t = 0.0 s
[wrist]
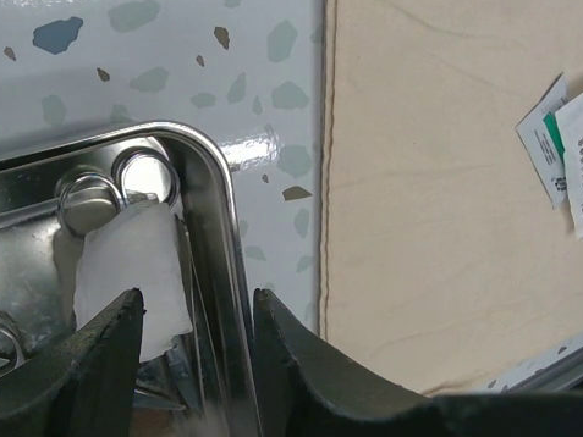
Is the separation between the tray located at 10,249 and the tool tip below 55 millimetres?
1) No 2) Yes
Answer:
1) No
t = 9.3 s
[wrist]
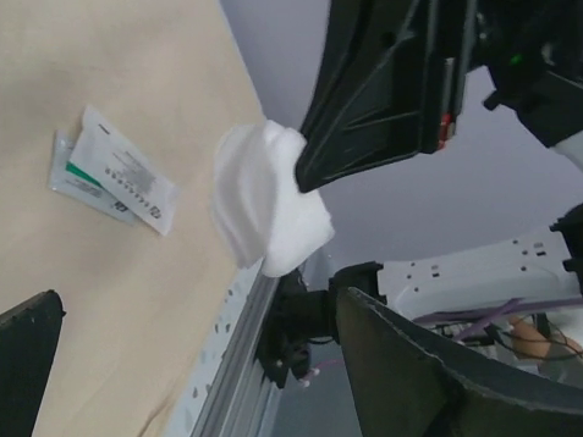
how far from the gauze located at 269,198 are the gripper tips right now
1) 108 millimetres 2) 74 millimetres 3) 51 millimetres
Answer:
2) 74 millimetres
